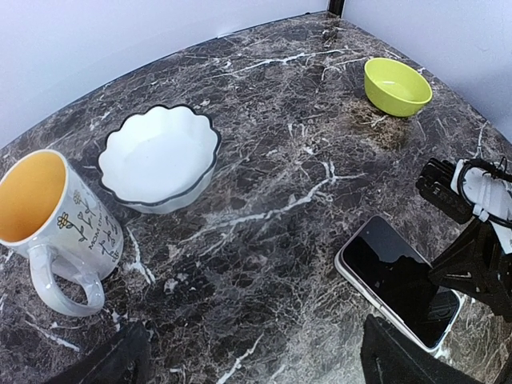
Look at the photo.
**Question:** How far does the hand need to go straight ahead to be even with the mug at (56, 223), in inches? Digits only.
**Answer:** 2.9

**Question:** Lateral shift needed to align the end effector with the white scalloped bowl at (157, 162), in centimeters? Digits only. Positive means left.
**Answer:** 11.3

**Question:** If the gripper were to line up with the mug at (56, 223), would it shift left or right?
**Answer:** left

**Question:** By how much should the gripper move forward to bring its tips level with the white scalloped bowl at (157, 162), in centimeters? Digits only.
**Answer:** 23.7

